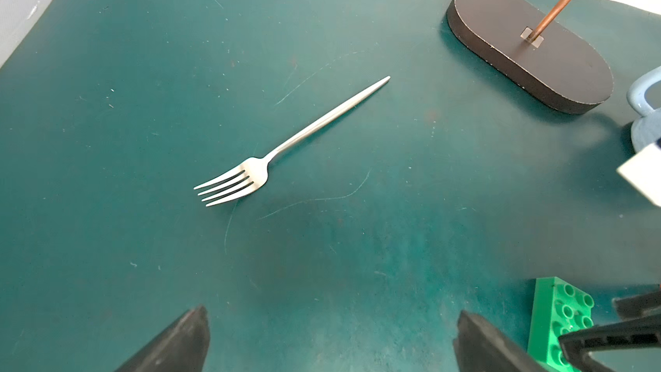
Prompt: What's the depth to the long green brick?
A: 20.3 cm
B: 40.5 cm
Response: A

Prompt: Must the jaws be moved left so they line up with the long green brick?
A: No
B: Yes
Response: A

